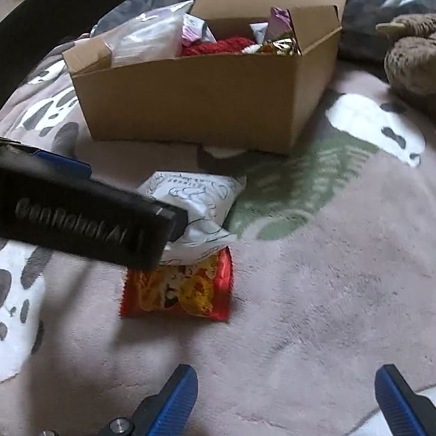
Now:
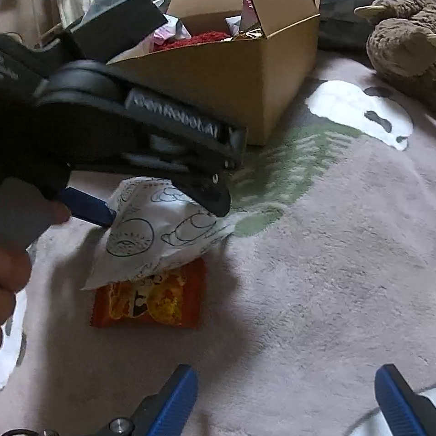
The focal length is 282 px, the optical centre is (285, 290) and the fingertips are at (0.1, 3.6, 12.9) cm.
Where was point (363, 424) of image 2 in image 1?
[373, 417]
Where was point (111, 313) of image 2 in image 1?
[140, 304]
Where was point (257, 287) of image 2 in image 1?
[282, 288]
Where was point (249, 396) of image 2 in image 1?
[272, 387]
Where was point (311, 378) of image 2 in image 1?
[329, 373]
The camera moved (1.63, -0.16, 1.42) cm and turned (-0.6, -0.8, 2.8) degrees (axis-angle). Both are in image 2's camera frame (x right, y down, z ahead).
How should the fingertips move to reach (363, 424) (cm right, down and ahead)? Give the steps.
In image 1: (373, 417)
Lens distortion: too large to triangulate
Depth ≈ 13.3 cm
Right of the camera ≈ 4.1 cm
Down from the camera ≈ 7.1 cm
Offset = (right, down, depth) - fingertips = (4.1, 7.1, 13.3) - (0.1, 3.6, 12.9) = (4.0, 3.5, 0.4) cm
Between the fingers? no
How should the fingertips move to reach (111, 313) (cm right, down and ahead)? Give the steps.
In image 1: (140, 304)
Lens distortion: too large to triangulate
Depth ≈ 14.9 cm
Right of the camera ≈ -10.7 cm
Down from the camera ≈ 1.4 cm
Offset = (right, down, depth) - fingertips = (-10.7, 1.4, 14.9) - (0.1, 3.6, 12.9) = (-10.8, -2.2, 2.0) cm
Between the fingers? no
